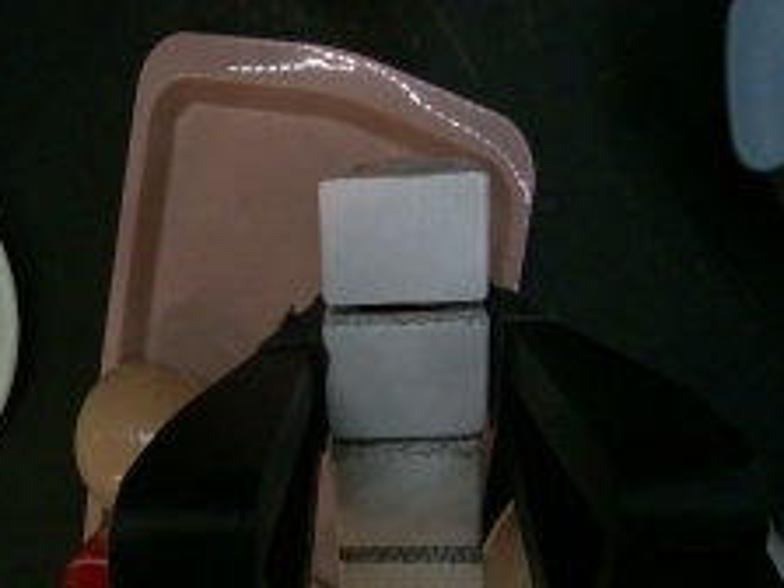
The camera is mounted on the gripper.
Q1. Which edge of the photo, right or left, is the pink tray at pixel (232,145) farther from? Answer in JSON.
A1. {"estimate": "right"}

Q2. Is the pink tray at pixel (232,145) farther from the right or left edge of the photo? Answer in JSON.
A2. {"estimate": "right"}

